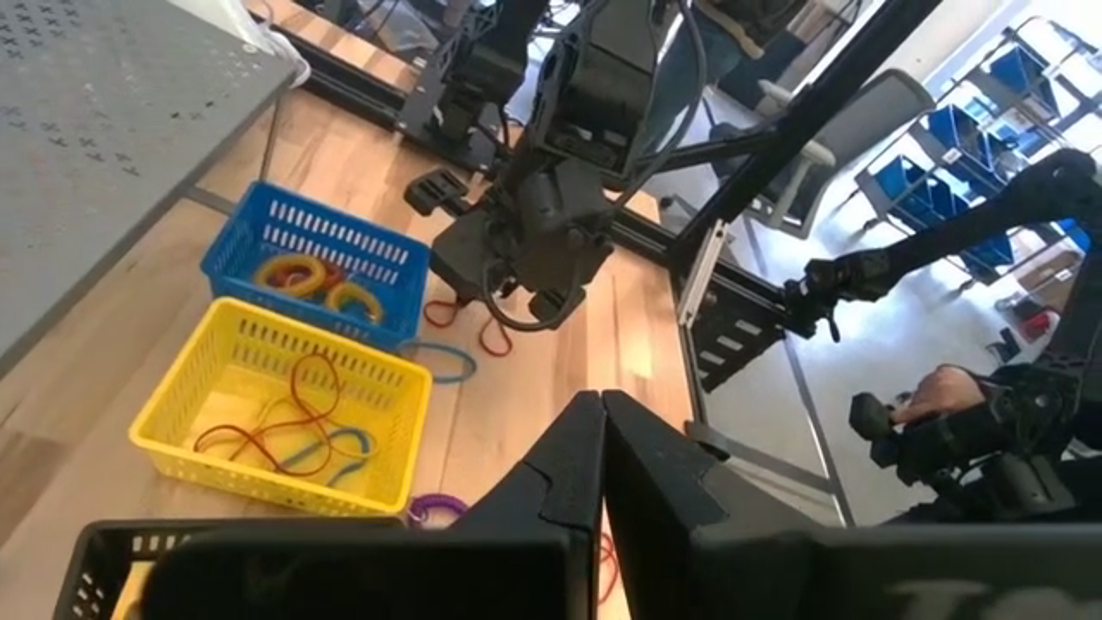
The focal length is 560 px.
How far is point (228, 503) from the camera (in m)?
0.345
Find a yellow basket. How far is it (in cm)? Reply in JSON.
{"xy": [228, 378], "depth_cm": 38.9}
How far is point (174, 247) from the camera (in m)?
0.437
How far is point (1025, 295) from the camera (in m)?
4.172
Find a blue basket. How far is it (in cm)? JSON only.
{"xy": [281, 223], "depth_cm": 46.9}
